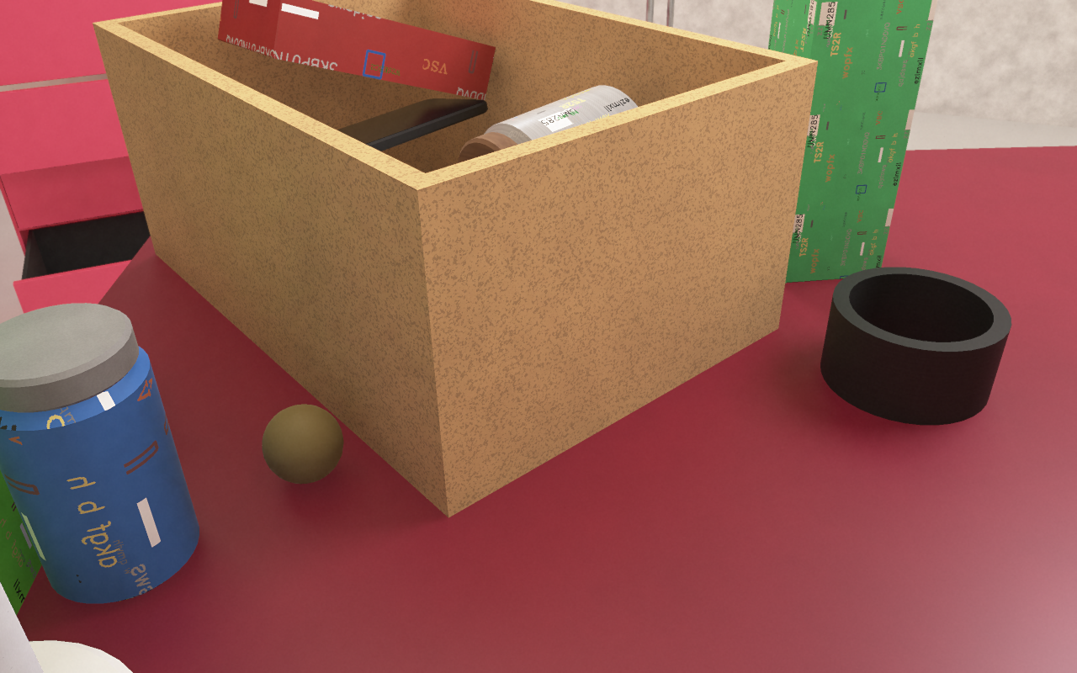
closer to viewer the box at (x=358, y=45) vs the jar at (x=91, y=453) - the jar
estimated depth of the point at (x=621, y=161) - 41.2 centimeters
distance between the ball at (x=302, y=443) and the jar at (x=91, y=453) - 10.4 centimeters
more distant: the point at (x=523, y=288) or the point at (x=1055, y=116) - the point at (x=1055, y=116)
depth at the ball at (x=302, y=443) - 43.2 centimeters
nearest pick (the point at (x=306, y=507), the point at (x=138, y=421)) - the point at (x=138, y=421)
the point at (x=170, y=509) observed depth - 38.7 centimeters
